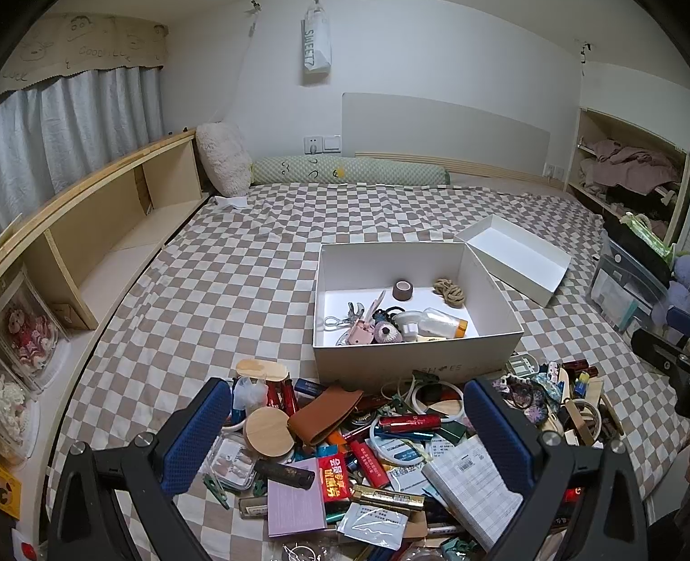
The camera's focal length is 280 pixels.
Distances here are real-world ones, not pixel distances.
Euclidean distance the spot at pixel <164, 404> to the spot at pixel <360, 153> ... 1250mm.
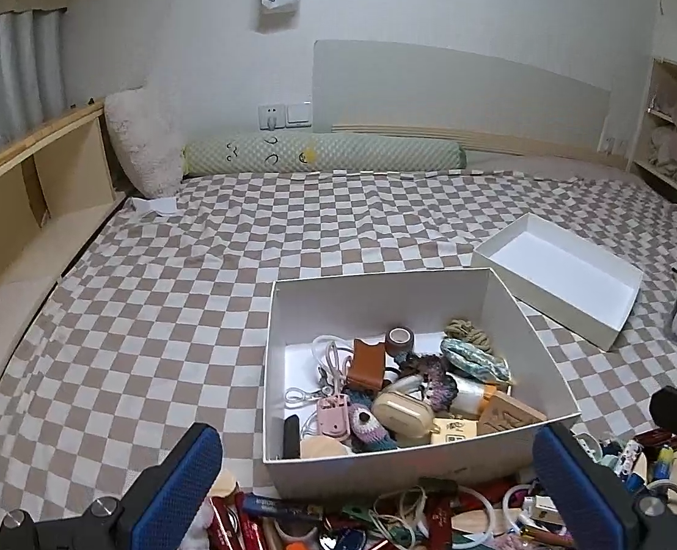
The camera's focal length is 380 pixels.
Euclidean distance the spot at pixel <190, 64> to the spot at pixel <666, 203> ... 1783mm.
